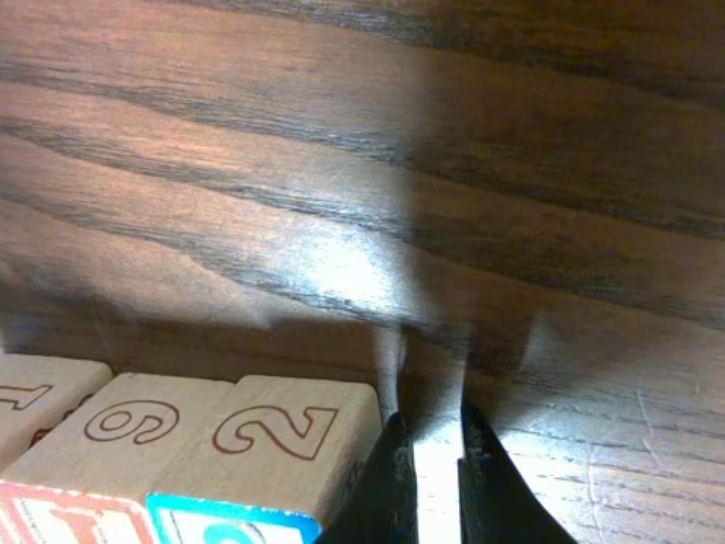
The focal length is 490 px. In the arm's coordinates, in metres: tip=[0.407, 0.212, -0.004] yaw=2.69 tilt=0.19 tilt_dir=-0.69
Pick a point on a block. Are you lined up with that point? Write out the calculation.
Block: at (252, 485)
Spot straight below the gripper: (423, 436)
Gap right in the image ≈ -0.021 m
Gap up in the image ≈ 0.009 m (measured in the arm's xy plane; from this camera angle, the point appears below the landing spot)
Image right, in the arm's axes = (cos(yaw), sin(yaw)) = (cos(2.69), sin(2.69)) = (-0.900, 0.436)
Image up, in the arm's axes = (-sin(yaw), cos(yaw)) = (-0.436, -0.900)
Move = gap right · image right + gap up · image up = -0.021 · (-0.900, 0.436) + 0.009 · (-0.436, -0.900) = (0.015, -0.017) m
New position = tip + move = (0.407, 0.212) + (0.015, -0.017) = (0.422, 0.195) m
Distance to move = √(0.015² + (-0.017)²) = 0.023 m
Lined up (within 0.02 m)? 0.023 ≥ 0.02, so no
